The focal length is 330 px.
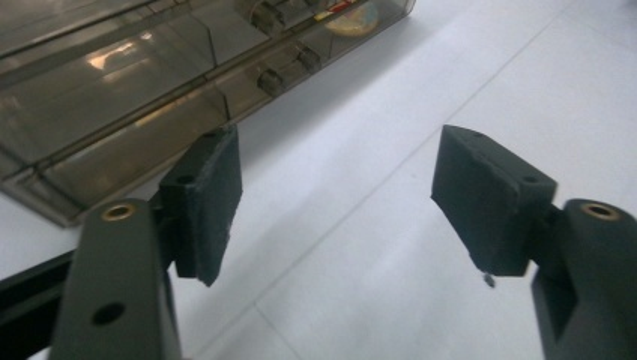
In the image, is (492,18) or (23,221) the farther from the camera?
(492,18)

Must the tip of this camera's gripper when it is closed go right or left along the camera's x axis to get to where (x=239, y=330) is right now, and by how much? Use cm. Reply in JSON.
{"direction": "left", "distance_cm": 3.4}

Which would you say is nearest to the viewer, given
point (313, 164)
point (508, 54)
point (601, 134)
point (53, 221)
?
point (53, 221)

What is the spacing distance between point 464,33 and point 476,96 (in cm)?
5.8

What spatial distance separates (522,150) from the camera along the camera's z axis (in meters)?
0.176

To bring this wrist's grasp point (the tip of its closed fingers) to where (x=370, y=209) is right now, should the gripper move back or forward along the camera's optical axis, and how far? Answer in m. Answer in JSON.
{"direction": "forward", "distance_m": 0.041}

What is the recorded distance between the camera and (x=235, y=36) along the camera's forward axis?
0.126 meters

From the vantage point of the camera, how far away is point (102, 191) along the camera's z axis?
0.419 ft

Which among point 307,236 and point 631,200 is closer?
point 307,236

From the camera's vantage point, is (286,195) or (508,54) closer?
(286,195)

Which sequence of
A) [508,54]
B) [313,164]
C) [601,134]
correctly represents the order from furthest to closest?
1. [508,54]
2. [601,134]
3. [313,164]

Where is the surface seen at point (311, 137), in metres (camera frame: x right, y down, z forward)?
(-0.003, -0.022, 0.165)

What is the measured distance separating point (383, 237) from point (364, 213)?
0.014 metres

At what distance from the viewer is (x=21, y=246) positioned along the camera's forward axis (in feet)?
0.408

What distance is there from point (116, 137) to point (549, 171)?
7.98 inches

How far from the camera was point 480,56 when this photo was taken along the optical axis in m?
0.211

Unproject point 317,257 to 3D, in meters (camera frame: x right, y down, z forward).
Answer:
(0.000, 0.032, 0.136)

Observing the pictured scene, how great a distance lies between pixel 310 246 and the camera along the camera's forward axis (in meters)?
0.137

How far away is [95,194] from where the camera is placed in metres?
0.126

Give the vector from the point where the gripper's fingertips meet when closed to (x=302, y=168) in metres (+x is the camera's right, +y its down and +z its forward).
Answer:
(-0.012, -0.001, 0.048)

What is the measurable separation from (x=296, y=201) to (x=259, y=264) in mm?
32

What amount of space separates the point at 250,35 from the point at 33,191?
0.094 metres

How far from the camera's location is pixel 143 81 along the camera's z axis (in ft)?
0.363

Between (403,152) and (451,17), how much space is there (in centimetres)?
12.9

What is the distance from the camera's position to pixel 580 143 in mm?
184

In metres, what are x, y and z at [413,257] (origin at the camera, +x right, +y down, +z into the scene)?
(0.041, 0.033, 0.140)

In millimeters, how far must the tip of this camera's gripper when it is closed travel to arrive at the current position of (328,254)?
46
